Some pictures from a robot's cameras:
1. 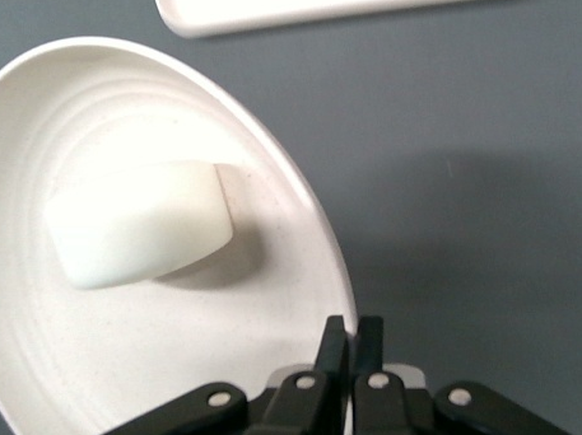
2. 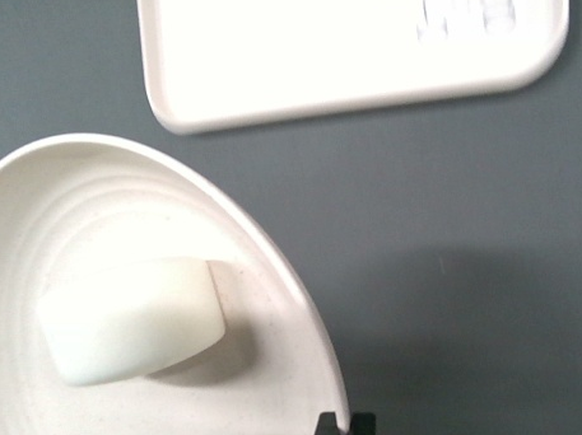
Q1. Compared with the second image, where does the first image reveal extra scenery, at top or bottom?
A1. Bottom.

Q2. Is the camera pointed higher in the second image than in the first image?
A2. Yes.

